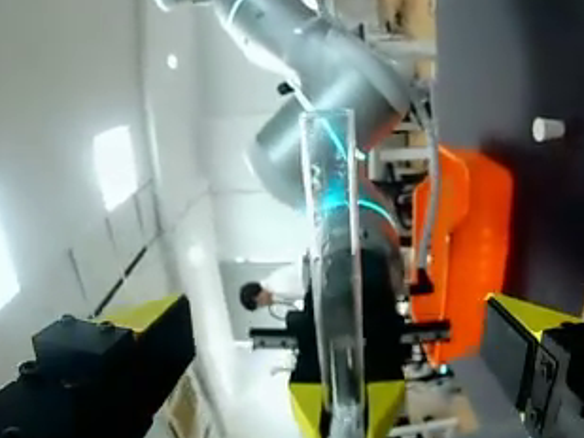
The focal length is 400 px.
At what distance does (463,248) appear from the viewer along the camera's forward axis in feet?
1.422

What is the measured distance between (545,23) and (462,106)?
0.261 metres

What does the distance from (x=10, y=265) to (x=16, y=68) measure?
3.568 feet

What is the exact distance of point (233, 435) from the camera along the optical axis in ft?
16.429

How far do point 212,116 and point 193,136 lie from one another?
1.248ft

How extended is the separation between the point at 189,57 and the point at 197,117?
818 mm

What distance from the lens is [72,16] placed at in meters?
2.284

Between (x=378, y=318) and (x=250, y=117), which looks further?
(x=250, y=117)

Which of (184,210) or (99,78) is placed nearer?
(99,78)

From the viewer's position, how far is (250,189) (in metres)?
5.489

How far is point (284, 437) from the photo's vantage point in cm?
491.5

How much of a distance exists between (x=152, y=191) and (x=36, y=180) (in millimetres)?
1823

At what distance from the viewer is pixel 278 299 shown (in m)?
3.114

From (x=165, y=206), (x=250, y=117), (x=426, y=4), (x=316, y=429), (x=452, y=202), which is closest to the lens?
(x=316, y=429)

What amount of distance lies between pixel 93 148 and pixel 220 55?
2680mm

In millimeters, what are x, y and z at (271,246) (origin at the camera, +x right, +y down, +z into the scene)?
(-300, 400, 5798)

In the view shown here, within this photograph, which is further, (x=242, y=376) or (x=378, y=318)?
(x=242, y=376)

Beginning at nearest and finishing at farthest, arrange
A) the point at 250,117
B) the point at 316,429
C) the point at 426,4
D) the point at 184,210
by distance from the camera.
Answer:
the point at 316,429 → the point at 426,4 → the point at 184,210 → the point at 250,117

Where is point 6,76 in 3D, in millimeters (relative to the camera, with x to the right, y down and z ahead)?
(-1626, -701, 1724)

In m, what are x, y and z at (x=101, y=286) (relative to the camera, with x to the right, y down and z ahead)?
(-1.460, 0.556, 2.817)

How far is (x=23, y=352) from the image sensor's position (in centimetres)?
182.9

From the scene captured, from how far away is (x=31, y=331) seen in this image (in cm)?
193.3

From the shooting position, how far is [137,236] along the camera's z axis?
3.530m
